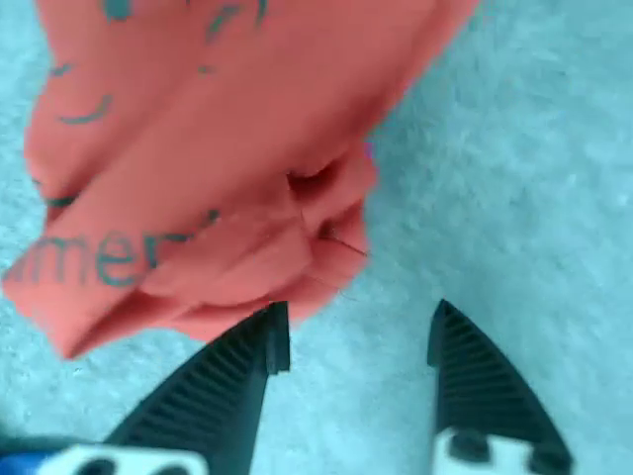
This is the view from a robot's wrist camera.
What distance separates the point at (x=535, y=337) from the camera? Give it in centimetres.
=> It's roughly 20.8 centimetres from the lens.
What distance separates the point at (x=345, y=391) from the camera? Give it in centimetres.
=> Roughly 22.2 centimetres.
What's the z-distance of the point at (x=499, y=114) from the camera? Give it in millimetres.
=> Its depth is about 181 millimetres.
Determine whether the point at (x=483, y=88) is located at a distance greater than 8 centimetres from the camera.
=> yes
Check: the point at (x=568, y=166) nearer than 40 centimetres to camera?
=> yes
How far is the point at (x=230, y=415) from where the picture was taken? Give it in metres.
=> Depth: 0.090 metres.
